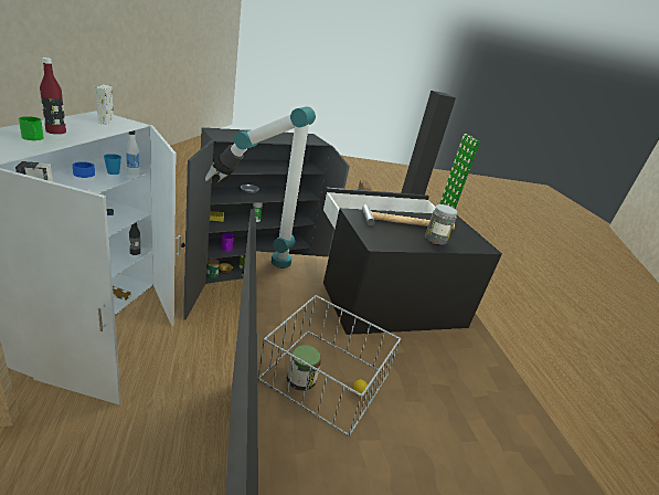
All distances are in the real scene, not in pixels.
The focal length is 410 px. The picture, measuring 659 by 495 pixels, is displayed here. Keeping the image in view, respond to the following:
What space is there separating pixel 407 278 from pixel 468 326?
392mm

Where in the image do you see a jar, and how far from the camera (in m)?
(303, 369), 1.080 m

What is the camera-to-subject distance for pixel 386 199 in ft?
5.603

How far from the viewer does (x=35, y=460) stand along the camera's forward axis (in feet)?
5.299

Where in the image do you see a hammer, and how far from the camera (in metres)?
(392, 219), 1.403 metres

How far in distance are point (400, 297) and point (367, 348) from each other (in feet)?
0.644

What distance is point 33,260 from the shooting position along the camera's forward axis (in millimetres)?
1577

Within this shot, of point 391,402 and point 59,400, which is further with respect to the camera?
point 59,400

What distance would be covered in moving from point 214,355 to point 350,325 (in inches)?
46.86

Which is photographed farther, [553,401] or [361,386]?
[553,401]

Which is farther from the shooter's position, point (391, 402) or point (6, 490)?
point (6, 490)

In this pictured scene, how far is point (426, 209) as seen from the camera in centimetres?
176.9

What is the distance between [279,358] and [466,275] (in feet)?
2.200

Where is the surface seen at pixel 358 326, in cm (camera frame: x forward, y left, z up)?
(135.0, -9.6, -26.1)

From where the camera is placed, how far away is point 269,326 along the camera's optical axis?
1.321m

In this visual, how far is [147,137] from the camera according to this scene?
7.223 feet

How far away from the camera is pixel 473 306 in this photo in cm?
146.0

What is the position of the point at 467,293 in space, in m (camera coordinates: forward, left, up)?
(1.415, -0.482, -0.160)

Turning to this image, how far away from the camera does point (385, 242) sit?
50.10 inches
